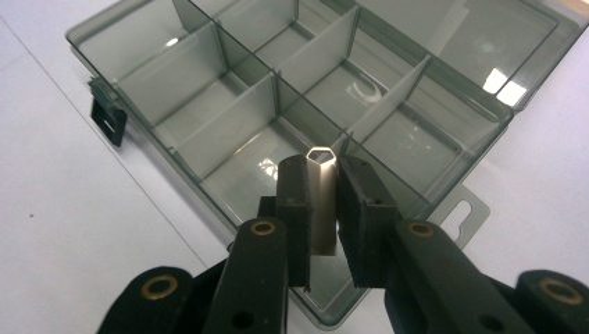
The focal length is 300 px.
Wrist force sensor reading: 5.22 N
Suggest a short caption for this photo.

Gripper holding a hex metal piece

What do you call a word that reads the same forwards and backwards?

A palindrome

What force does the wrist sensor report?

5.22 N

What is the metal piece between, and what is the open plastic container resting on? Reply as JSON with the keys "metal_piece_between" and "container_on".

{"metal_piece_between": "the two black gripper fingers", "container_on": "a white surface"}

Between the spot at (170,202) and the little hex metal sleeve @ (320,188), what's the distance (m)? Just the number.

0.110

How far back from the lens is the little hex metal sleeve @ (320,188) (m)? Just the number.

0.091

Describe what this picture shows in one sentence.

A black gripper holds a small hexagonal metal piece over an open, see-through grey plastic box with empty compartments on a white surface.

